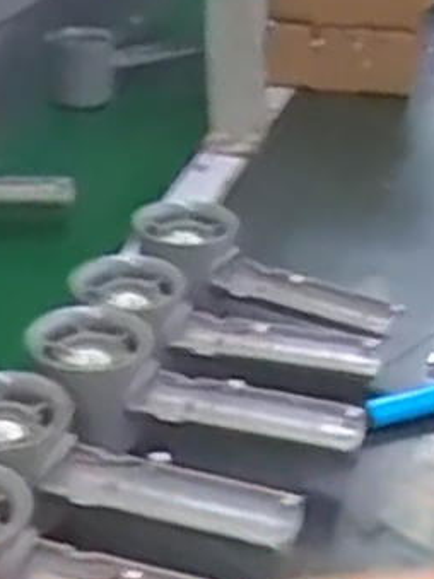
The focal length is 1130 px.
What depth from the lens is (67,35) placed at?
0.972 meters

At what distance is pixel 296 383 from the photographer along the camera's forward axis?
0.546 metres

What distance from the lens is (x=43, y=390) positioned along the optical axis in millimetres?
488

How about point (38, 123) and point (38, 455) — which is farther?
point (38, 123)

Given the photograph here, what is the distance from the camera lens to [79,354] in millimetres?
528

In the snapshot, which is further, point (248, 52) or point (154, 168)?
point (154, 168)

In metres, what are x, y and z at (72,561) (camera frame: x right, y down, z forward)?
(-0.057, 0.106, 0.433)

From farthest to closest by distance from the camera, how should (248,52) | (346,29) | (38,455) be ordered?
(346,29), (248,52), (38,455)

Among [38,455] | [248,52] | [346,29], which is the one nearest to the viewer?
[38,455]

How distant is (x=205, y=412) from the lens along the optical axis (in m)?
0.525

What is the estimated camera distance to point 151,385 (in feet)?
1.746

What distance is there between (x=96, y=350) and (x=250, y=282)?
0.120m

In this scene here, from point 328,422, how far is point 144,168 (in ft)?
1.529

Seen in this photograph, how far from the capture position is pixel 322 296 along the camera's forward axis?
24.15 inches

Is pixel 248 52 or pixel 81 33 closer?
pixel 248 52

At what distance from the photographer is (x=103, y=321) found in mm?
542

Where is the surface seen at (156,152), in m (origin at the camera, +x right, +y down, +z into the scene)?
(-0.050, -0.112, 0.940)

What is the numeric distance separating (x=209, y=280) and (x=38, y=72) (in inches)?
16.44

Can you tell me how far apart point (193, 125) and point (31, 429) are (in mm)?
495

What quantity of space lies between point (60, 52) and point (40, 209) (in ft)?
0.936

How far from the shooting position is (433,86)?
3.119 ft

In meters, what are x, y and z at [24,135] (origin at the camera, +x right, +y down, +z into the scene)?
(-0.161, -0.128, 0.955)

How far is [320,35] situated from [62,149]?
0.764 feet
